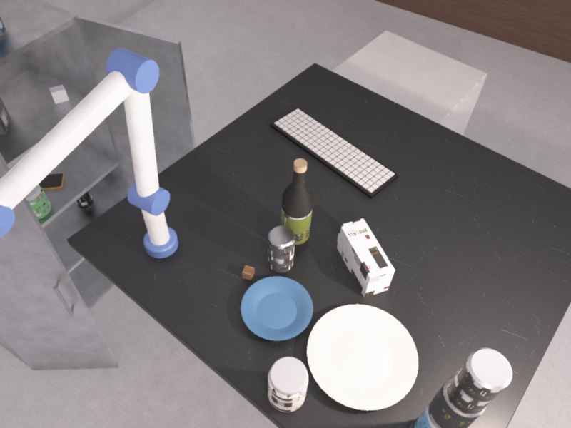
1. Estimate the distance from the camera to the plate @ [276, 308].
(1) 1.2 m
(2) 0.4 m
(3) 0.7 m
(1) 1.2 m
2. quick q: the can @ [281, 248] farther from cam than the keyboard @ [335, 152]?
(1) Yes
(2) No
(2) No
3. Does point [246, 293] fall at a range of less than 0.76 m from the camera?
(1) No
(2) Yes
(1) No
